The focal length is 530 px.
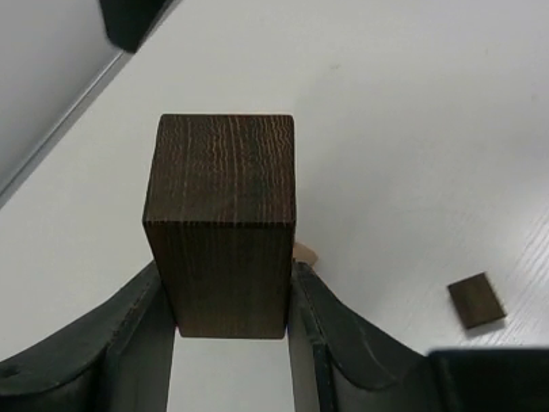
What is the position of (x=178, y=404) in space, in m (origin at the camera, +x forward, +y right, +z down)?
(0.443, -0.081, 0.167)

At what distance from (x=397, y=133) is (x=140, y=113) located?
1.017ft

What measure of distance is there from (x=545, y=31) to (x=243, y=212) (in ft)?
1.591

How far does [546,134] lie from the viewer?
0.440 m

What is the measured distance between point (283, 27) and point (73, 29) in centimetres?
28.8

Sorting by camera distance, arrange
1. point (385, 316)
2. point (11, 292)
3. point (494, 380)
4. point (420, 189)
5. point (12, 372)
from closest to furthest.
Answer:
point (494, 380)
point (12, 372)
point (385, 316)
point (420, 189)
point (11, 292)

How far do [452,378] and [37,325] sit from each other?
57.3 cm

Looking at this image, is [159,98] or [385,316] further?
[159,98]

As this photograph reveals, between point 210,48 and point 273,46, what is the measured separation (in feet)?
0.277

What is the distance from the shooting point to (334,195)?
48.4 centimetres

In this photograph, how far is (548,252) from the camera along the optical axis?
1.305ft

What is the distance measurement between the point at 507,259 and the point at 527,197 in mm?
55

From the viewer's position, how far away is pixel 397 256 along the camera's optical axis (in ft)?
1.434

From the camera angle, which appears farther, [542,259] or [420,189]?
[420,189]

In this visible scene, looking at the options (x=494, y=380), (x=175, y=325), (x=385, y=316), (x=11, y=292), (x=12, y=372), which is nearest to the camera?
(x=494, y=380)

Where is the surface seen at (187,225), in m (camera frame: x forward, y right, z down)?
(0.102, -0.017, 0.004)

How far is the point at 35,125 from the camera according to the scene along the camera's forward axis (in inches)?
27.79

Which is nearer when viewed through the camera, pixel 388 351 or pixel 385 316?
pixel 388 351

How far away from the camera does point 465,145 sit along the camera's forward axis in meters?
0.462

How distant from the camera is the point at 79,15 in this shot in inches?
27.04

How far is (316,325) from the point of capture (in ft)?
0.308

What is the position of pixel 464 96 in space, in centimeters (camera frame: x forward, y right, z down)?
(48.4, 17.1, -9.9)

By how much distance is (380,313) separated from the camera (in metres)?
0.421
